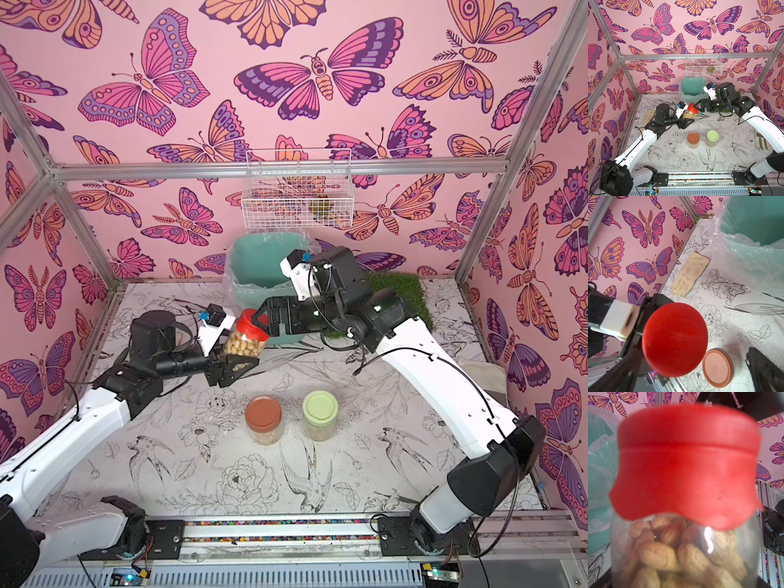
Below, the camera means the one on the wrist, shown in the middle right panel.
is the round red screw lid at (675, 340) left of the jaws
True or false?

True.

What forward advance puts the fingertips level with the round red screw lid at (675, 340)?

Roughly 0.8 cm ahead of the tips.

